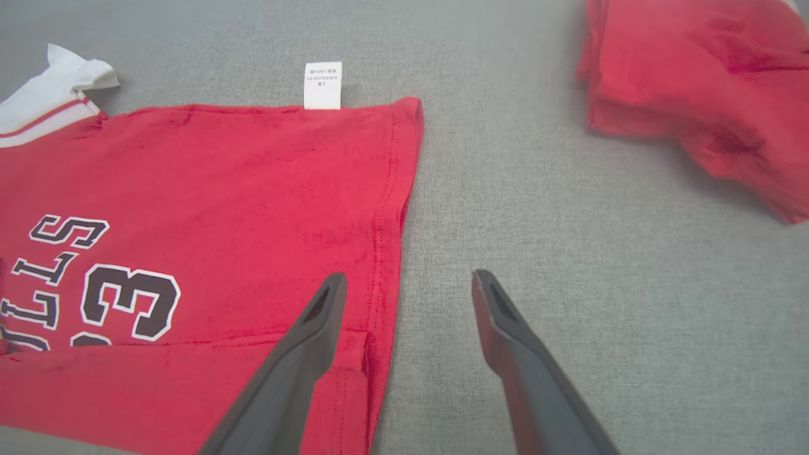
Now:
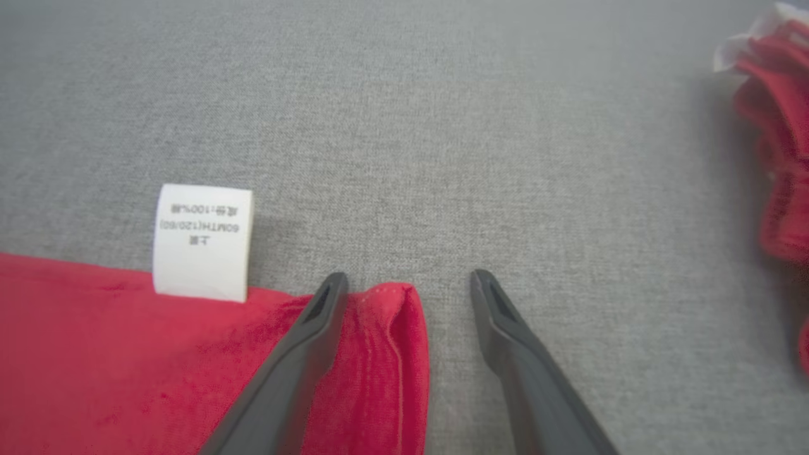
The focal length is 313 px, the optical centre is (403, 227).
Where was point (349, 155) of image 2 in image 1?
[379, 56]
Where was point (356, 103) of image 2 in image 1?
[380, 30]
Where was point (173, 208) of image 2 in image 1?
[311, 72]
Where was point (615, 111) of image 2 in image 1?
[520, 21]
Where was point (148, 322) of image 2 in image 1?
[303, 124]
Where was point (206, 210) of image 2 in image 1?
[324, 71]
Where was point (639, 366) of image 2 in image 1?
[510, 125]
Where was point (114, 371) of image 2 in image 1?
[292, 142]
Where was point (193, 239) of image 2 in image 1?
[319, 83]
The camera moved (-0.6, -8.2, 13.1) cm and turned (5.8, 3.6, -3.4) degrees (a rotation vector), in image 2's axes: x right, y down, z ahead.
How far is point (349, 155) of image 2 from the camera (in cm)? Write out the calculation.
In image 1: (379, 56)
Lens distortion: small
With the camera's turn undone = (379, 56) rotated by (-5.8, -3.6, 3.4) degrees = (370, 93)
Disparity in y = 93 - 155 = -62 px
Pixels from centre = 93 - 227 = -134 px
Depth = (focal length * move down - pixels from centre * move ahead) / disparity = (313 * (-8.2) - (-134) * 13.1) / (-62) = (-2566.6 - (-1755.4)) / (-62) = -811.2 / (-62) = 13.1 cm
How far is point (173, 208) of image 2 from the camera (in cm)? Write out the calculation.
In image 1: (311, 72)
Lens distortion: small
With the camera's turn undone = (311, 72) rotated by (-5.8, -3.6, 3.4) degrees = (302, 102)
Disparity in x = 302 - 173 = 129 px
Pixels from centre = 302 - 403 = -101 px
Depth = (focal length * move right - pixels from centre * move ahead) / disparity = (313 * (-0.6) - (-101) * 13.1) / 129 = (-187.8 - (-1323.1)) / 129 = 1135.3 / 129 = 8.8 cm
